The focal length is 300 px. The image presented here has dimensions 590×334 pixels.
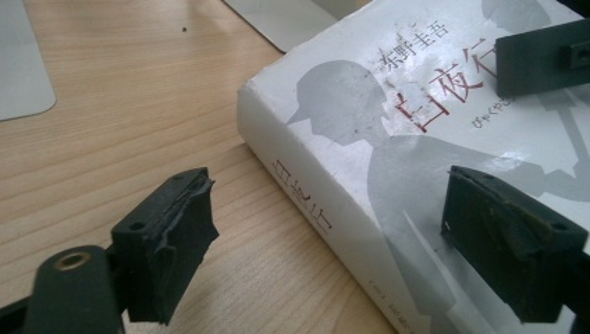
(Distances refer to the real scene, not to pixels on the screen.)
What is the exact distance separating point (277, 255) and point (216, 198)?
39 millimetres

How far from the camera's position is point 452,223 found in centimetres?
9.0

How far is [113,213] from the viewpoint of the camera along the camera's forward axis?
128mm

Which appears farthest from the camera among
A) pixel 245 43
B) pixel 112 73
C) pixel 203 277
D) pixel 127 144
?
pixel 245 43

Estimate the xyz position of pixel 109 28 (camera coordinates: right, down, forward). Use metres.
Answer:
(-0.126, -0.094, 0.203)

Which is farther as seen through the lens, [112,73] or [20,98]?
[112,73]

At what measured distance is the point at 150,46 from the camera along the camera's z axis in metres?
0.20

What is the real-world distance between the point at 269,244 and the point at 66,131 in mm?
114

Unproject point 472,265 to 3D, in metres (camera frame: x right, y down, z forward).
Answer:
(0.048, 0.027, 0.082)

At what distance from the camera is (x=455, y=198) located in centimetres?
8.8

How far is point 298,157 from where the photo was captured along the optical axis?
0.13 metres

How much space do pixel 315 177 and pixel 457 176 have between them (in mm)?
54

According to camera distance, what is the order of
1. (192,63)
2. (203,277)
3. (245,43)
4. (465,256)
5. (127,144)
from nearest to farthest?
1. (465,256)
2. (203,277)
3. (127,144)
4. (192,63)
5. (245,43)

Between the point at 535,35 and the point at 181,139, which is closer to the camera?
the point at 535,35

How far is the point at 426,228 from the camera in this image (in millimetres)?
95

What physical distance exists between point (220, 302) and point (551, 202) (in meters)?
0.12

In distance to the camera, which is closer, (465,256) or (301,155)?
(465,256)

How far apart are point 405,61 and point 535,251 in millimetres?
107

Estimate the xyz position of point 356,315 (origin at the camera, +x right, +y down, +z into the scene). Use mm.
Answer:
(26, 61, 125)

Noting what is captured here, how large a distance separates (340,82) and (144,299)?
11.3 centimetres

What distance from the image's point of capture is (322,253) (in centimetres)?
13.8

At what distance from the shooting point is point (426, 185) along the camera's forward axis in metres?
0.10

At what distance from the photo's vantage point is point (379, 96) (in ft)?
0.45
